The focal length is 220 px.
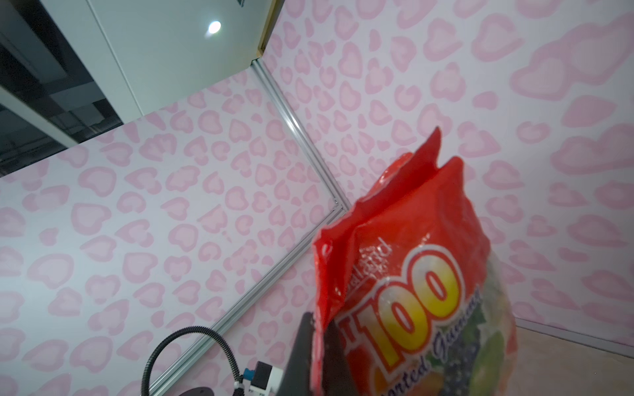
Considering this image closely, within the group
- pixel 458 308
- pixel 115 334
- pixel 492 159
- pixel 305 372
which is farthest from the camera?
pixel 115 334

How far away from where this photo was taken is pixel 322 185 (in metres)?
0.823

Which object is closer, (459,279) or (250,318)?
(459,279)

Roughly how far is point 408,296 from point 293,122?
2.472 ft

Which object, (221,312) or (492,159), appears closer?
(492,159)

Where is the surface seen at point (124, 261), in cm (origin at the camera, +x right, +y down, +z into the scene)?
(-46.8, 14.3, 54.4)

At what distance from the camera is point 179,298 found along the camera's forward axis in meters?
0.583

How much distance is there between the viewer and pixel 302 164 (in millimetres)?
798

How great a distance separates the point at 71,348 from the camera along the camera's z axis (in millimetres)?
482

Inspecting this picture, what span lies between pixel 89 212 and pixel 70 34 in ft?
5.267

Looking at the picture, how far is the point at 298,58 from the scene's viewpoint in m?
0.642

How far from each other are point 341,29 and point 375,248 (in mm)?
566

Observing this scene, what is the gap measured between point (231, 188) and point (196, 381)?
0.491 m

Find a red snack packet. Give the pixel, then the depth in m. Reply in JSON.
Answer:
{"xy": [411, 267], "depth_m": 0.092}

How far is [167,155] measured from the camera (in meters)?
0.616

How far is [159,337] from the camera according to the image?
0.553 m

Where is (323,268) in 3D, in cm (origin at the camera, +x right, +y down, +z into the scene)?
(0.3, 2.5, 8.5)

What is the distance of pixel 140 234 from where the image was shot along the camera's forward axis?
56.5 cm
